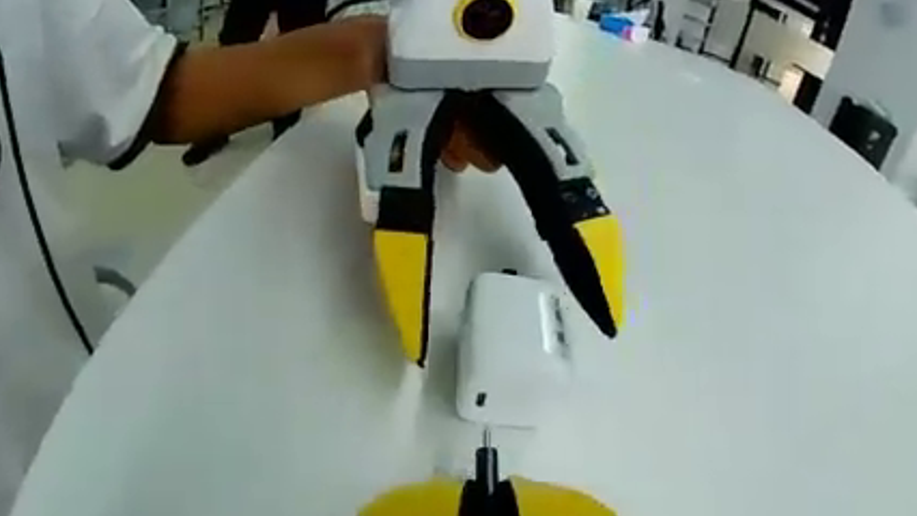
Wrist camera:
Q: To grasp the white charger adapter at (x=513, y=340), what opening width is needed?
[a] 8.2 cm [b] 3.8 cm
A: [b] 3.8 cm
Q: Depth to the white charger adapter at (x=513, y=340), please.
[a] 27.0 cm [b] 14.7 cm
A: [b] 14.7 cm
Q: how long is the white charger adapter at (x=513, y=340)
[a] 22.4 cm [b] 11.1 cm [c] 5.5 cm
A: [c] 5.5 cm
